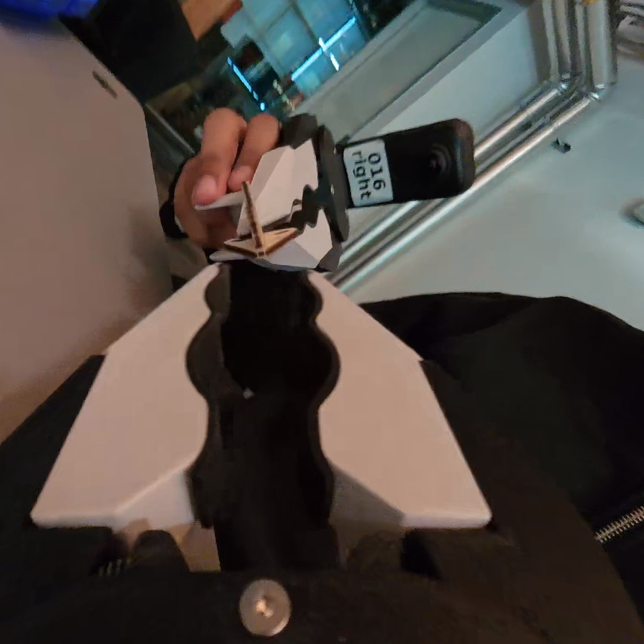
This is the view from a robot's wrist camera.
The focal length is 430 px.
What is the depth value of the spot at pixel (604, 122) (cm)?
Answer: Roughly 295.3 centimeters.
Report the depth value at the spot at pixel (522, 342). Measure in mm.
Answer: Its depth is about 374 millimeters.
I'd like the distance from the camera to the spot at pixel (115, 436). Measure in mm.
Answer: Looks like 72 millimeters.
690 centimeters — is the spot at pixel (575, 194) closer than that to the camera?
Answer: yes
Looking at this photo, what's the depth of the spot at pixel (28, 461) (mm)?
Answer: Maybe 66 millimeters.
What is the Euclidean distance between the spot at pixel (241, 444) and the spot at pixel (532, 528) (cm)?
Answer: I'd say 23.0 centimeters.
